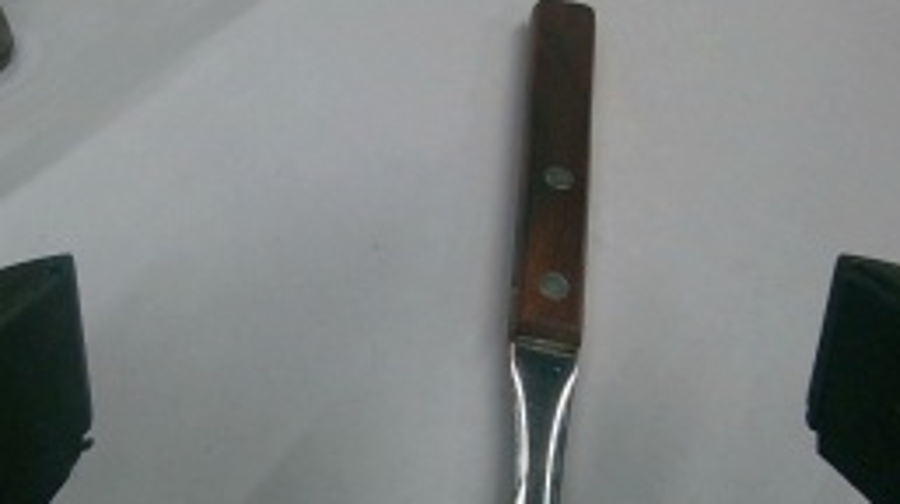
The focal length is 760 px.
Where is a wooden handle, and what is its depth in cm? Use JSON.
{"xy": [555, 176], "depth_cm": 15.8}
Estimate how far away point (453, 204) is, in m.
0.164
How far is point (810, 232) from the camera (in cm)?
16.6
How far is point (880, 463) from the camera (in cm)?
7.7
